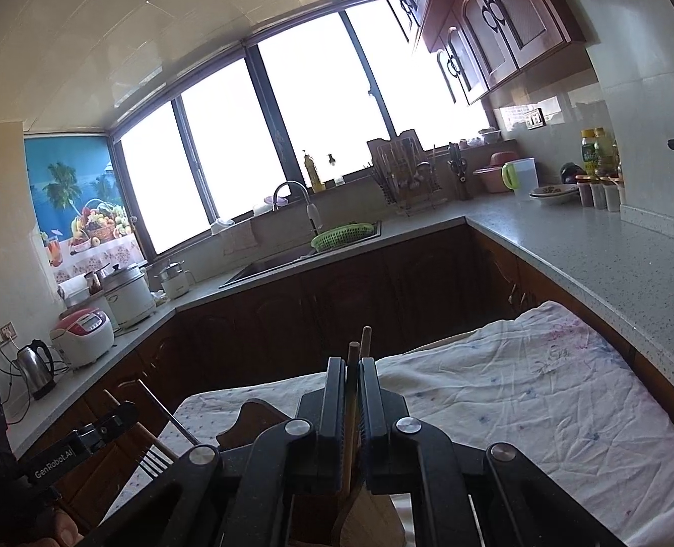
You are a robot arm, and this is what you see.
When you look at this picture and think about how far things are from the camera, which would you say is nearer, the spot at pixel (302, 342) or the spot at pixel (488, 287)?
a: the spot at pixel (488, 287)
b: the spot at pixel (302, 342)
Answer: a
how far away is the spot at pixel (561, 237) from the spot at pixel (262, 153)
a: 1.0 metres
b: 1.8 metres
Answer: b
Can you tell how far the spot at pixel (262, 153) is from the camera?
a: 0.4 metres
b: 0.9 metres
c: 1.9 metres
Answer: c
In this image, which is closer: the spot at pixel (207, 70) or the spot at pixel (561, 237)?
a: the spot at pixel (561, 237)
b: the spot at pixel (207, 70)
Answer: a
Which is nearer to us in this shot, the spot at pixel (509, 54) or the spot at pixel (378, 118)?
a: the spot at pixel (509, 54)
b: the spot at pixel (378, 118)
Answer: a
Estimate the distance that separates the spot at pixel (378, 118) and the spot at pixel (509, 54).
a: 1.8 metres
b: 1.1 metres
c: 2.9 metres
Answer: b
